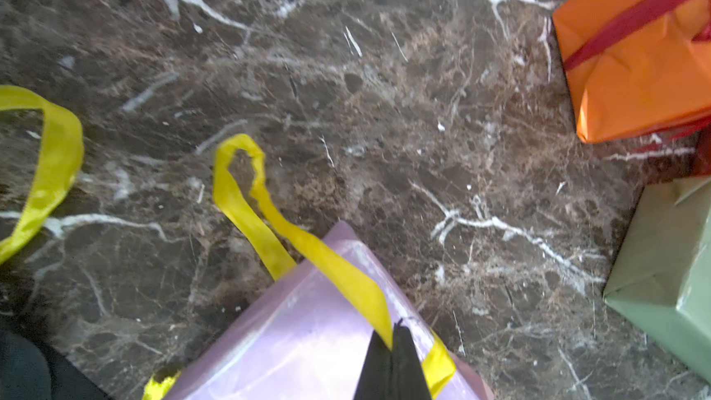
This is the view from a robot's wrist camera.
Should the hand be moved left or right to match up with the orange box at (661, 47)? right
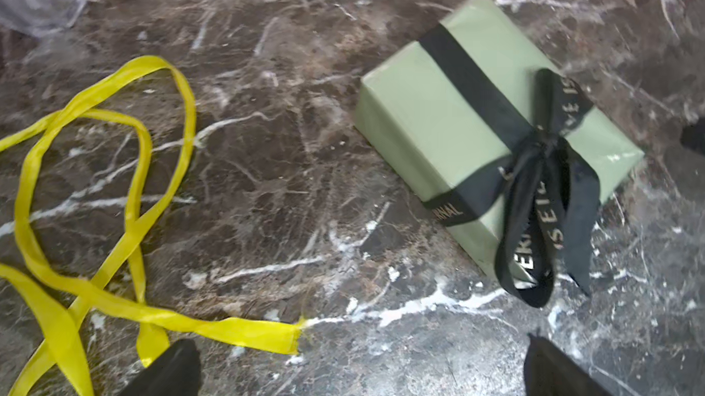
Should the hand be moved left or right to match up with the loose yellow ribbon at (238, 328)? left
